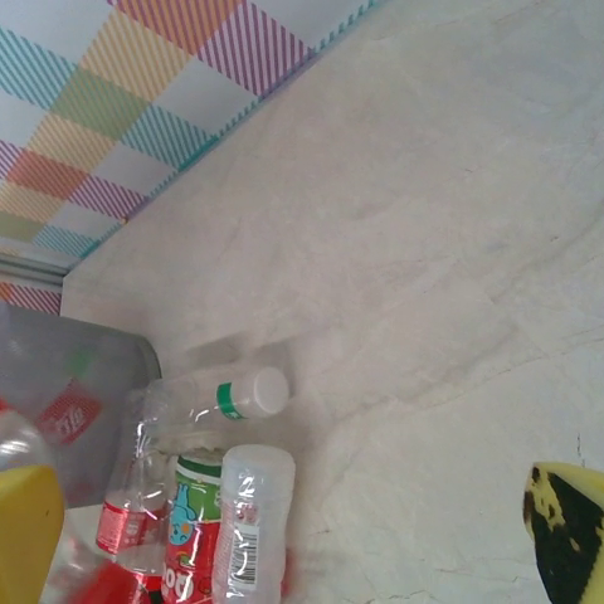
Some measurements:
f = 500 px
Sliding the white-capped bottle near (257,471) straight sideways in the image until it meets the red label near (67,418), which direction would it travel: left or right?
1) left
2) right

1

In the camera image, if the gripper moves a little to the right, is it moving away from or toward the red label near (67,418)?
1) toward
2) away from

2

